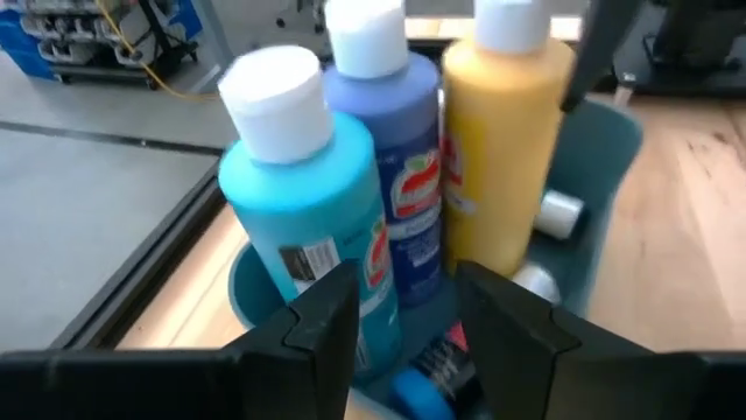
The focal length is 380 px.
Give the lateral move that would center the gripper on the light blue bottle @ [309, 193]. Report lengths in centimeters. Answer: Maybe 2.9 cm left.
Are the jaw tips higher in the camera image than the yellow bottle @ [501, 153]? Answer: No.
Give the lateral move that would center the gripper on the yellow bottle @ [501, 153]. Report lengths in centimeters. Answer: Maybe 4.1 cm right.
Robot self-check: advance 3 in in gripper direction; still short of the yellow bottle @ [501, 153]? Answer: no
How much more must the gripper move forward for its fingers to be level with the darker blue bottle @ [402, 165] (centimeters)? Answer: Approximately 5.2 cm.
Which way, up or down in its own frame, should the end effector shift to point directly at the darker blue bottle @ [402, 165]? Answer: Go up.
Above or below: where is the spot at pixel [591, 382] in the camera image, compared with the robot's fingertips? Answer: In the camera image, the spot at pixel [591, 382] is below the robot's fingertips.
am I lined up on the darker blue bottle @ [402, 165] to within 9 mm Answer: no
